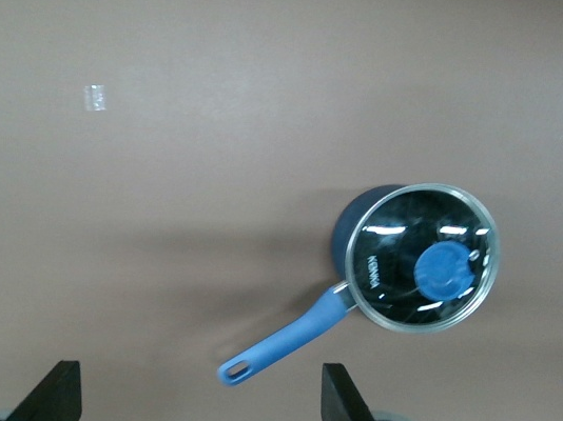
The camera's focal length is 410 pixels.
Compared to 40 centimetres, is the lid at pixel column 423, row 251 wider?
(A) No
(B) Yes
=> A
